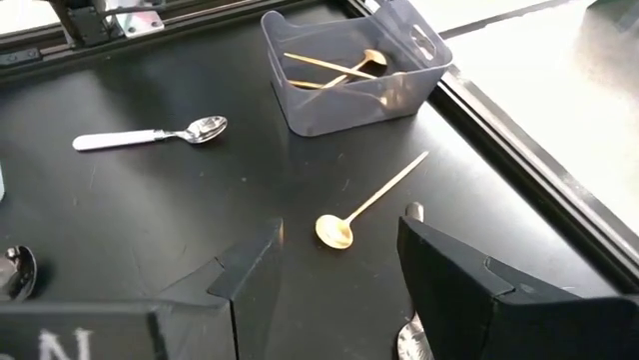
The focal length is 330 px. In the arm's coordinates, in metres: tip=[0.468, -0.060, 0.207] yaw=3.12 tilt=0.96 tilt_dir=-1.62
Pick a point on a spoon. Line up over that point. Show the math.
Spoon: pixel (205, 128)
Spot straight below the gripper: (321, 332)
Error right in the image ~ -0.130 m
Error up in the image ~ 0.202 m
Image right, in the arm's axes = (cos(yaw), sin(yaw)) = (cos(3.12), sin(3.12)) = (-1.000, 0.022)
Image up, in the arm's axes = (-sin(yaw), cos(yaw)) = (-0.022, -1.000)
Move = error right * image right + error up * image up = -0.130 * (-1.000, 0.022) + 0.202 * (-0.022, -1.000) = (0.126, -0.205) m
Goal = tip + move = (0.468, -0.060) + (0.126, -0.205) = (0.594, -0.265) m
Distance to move = sqrt(0.126**2 + (-0.205)**2) = 0.241 m
Lined up to begin with (within 0.02 m)? 0.241 >= 0.02, so no
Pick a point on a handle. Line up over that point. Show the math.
Handle: pixel (94, 141)
Spot straight below the gripper: (321, 332)
Error right in the image ~ -0.249 m
Error up in the image ~ 0.183 m
Image right, in the arm's axes = (cos(yaw), sin(yaw)) = (cos(3.12), sin(3.12)) = (-1.000, 0.022)
Image up, in the arm's axes = (-sin(yaw), cos(yaw)) = (-0.022, -1.000)
Move = error right * image right + error up * image up = -0.249 * (-1.000, 0.022) + 0.183 * (-0.022, -1.000) = (0.245, -0.188) m
Goal = tip + move = (0.468, -0.060) + (0.245, -0.188) = (0.713, -0.248) m
Distance to move = sqrt(0.245**2 + (-0.188)**2) = 0.309 m
Lined up to begin with (within 0.02 m)? 0.309 >= 0.02, so no
